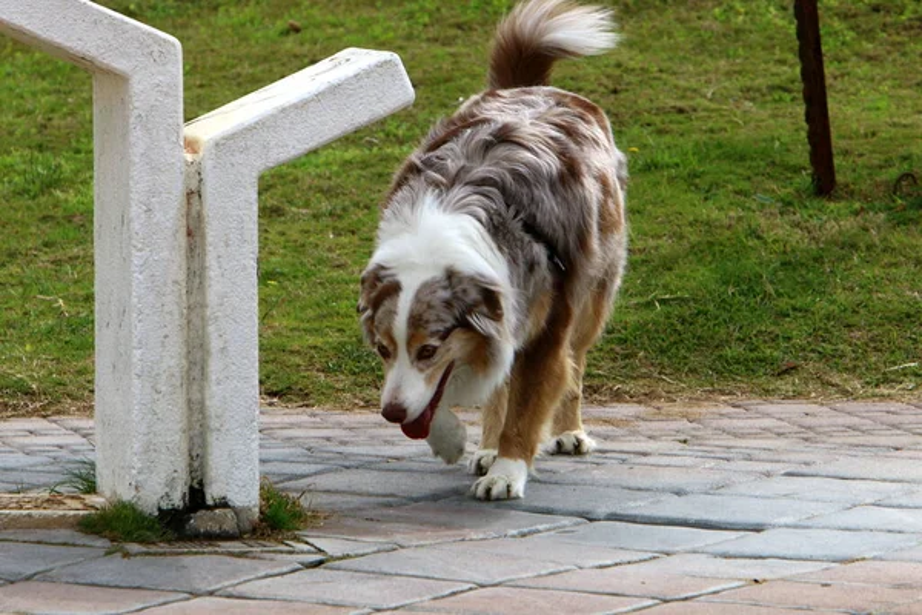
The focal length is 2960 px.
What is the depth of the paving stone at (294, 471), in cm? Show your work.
Opposite edges: (260, 467), (336, 467)
Actual span ~ 27.6 cm
Span in pixels = 336 - 260 = 76 px
Distance from the camera = focal length * actual span / span in pixels = 2960 * 27.6 / 76 = 1074.9 cm
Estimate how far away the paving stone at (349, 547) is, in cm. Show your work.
Opposite edges: (311, 546), (398, 546)
Actual span ~ 23.3 cm
Span in pixels = 398 - 311 = 87 px
Distance from the camera = focal length * actual span / span in pixels = 2960 * 23.3 / 87 = 792.7 cm
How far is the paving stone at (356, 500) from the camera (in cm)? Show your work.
Opposite edges: (293, 490), (405, 503)
Actual span ~ 36.2 cm
Span in pixels = sqrt((405 - 293)**2 + (503 - 490)**2) = 113 px
Distance from the camera = focal length * actual span / span in pixels = 2960 * 36.2 / 113 = 948.2 cm
